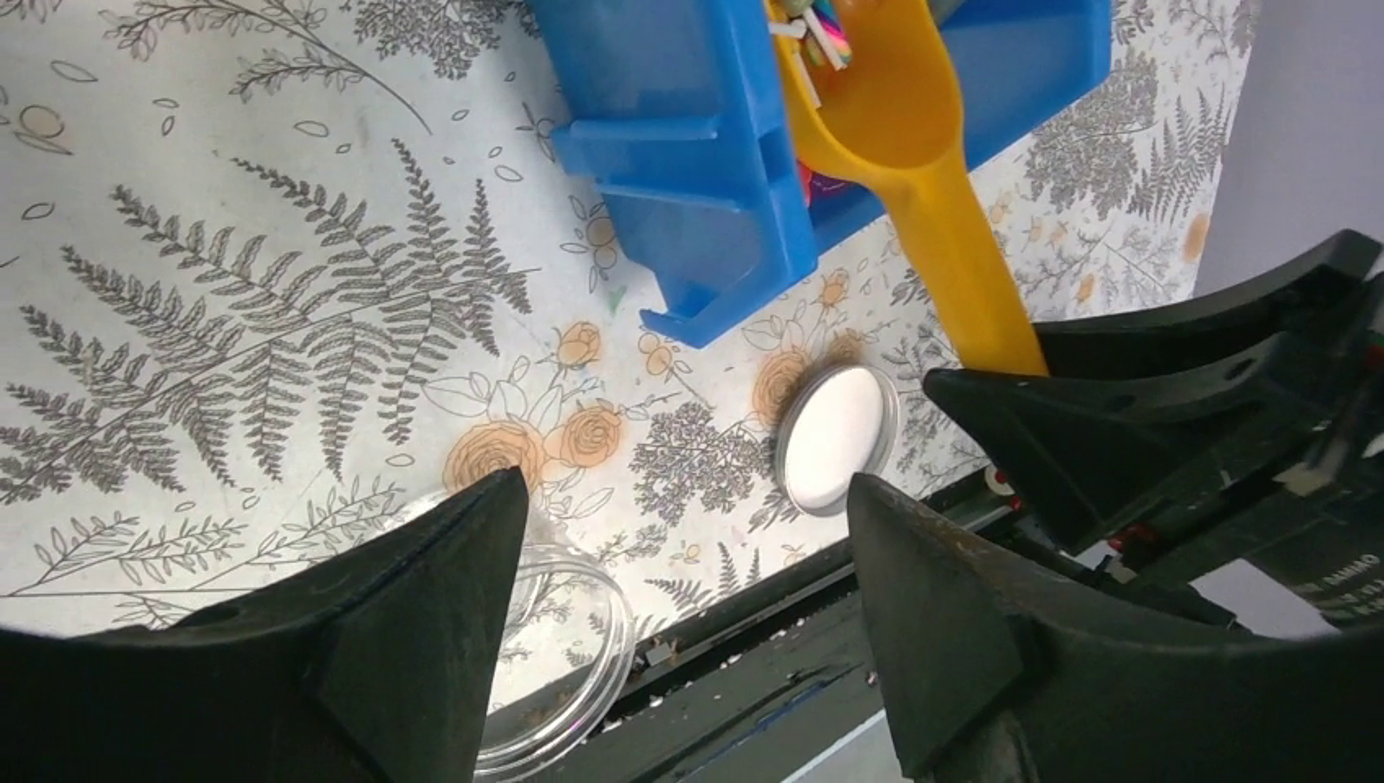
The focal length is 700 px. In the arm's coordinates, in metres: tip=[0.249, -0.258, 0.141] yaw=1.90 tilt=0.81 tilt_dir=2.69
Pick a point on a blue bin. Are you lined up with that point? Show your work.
Blue bin: pixel (674, 137)
Going straight down, the gripper lands at: (468, 354)
Offset right in the image ~ 0.025 m
Offset up in the image ~ 0.071 m
Image right, in the arm's axes = (cos(yaw), sin(yaw)) = (cos(1.90), sin(1.90)) = (-0.323, 0.946)
Image up, in the arm's axes = (-sin(yaw), cos(yaw)) = (-0.946, -0.323)
Move = offset right * image right + offset up * image up = 0.025 * (-0.323, 0.946) + 0.071 * (-0.946, -0.323) = (-0.075, 0.001) m
Goal = tip + move = (0.249, -0.258) + (-0.075, 0.001) = (0.174, -0.257) m
Distance to move = sqrt((-0.075)**2 + 0.001**2) = 0.075 m
Lined up (within 0.02 m)? 0.075 >= 0.02, so no
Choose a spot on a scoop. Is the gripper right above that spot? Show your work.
Scoop: pixel (877, 139)
Going straight down, the gripper lands at: (468, 354)
Offset right in the image ~ 0.105 m
Offset up in the image ~ 0.072 m
Image right, in the arm's axes = (cos(yaw), sin(yaw)) = (cos(1.90), sin(1.90)) = (-0.323, 0.946)
Image up, in the arm's axes = (-sin(yaw), cos(yaw)) = (-0.946, -0.323)
Move = offset right * image right + offset up * image up = 0.105 * (-0.323, 0.946) + 0.072 * (-0.946, -0.323) = (-0.102, 0.076) m
Goal = tip + move = (0.249, -0.258) + (-0.102, 0.076) = (0.147, -0.182) m
Distance to move = sqrt((-0.102)**2 + 0.076**2) = 0.127 m
Lined up (within 0.02 m)? 0.127 >= 0.02, so no
